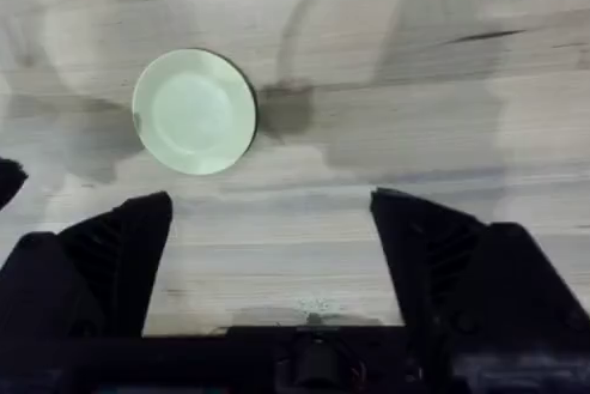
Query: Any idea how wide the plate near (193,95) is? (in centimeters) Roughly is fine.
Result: 12 centimeters
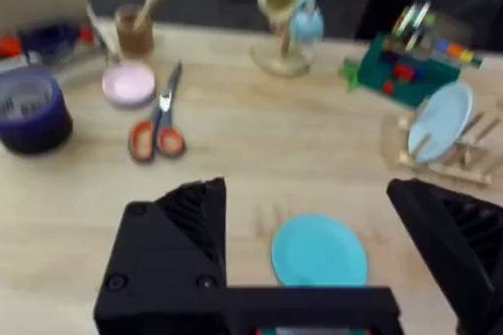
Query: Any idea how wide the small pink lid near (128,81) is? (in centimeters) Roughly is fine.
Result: 8 centimeters
